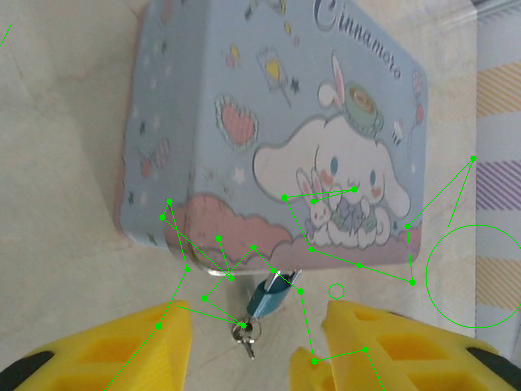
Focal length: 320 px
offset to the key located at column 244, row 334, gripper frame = 0.8cm to the left, then 9.8cm down, then 7.8cm forward
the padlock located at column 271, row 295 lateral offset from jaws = 0.8cm to the right
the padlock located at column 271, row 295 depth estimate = 18.2cm
